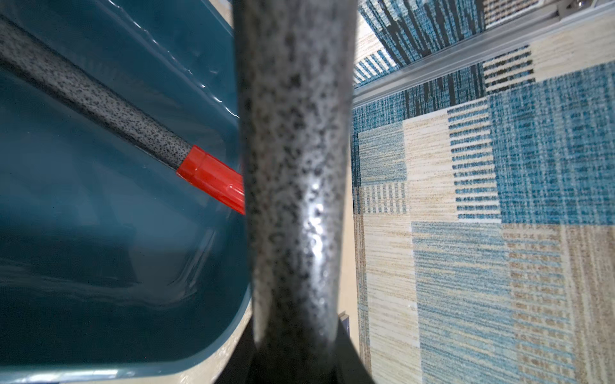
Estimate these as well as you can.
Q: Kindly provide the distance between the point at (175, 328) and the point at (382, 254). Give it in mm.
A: About 447 millimetres apart.
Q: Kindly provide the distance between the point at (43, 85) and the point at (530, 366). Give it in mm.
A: About 637 millimetres apart.
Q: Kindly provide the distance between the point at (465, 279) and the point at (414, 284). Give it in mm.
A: About 93 millimetres apart.
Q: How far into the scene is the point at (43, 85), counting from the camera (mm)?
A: Its depth is about 117 millimetres.
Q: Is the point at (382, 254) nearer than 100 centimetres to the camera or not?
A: Yes.
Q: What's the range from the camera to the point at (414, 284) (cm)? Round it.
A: I'd estimate 46 centimetres.
